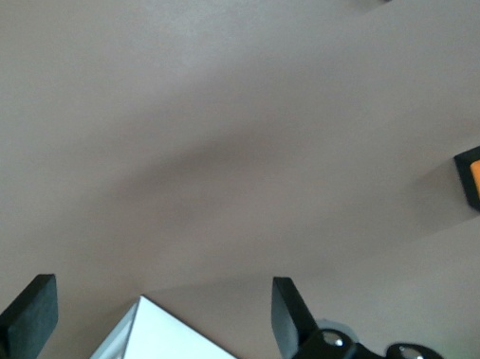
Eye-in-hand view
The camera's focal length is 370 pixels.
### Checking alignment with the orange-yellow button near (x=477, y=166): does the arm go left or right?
Pretty sure it's right.

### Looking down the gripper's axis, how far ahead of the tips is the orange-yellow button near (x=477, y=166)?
25.4 cm in the pointing direction.

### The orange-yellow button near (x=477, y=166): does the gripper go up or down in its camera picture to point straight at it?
Needs to go up.

